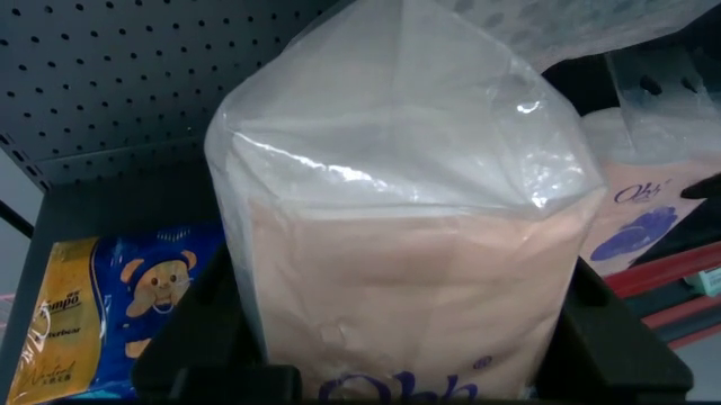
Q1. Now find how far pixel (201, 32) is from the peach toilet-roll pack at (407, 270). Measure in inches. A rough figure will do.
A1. 16

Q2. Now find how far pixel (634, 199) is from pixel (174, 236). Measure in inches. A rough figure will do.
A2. 16

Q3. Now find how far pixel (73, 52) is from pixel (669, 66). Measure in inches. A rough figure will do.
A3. 22

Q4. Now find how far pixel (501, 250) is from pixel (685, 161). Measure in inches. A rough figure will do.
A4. 12

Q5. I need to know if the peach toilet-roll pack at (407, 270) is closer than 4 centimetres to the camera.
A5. No.

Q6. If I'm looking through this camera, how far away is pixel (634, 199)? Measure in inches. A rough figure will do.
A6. 12

